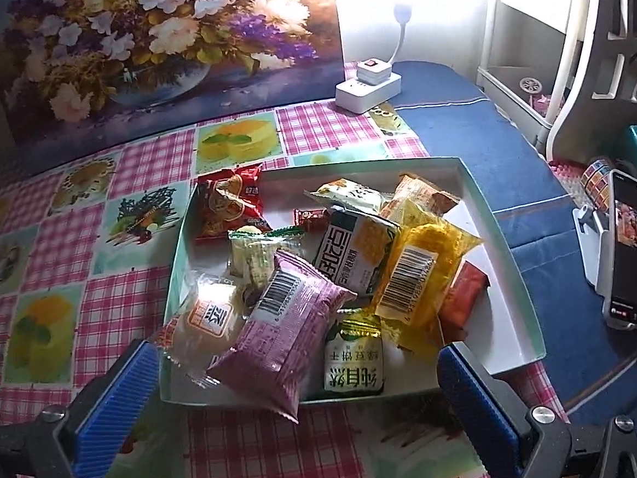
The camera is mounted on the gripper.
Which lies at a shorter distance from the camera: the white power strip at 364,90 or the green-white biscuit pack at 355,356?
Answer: the green-white biscuit pack
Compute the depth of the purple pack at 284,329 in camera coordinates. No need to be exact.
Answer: approximately 20 cm
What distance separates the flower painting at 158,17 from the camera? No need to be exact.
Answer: approximately 37 cm
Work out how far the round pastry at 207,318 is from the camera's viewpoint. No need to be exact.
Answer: approximately 22 cm
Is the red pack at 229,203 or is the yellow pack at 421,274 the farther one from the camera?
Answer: the red pack
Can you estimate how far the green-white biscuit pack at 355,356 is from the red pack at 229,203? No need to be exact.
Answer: approximately 18 cm
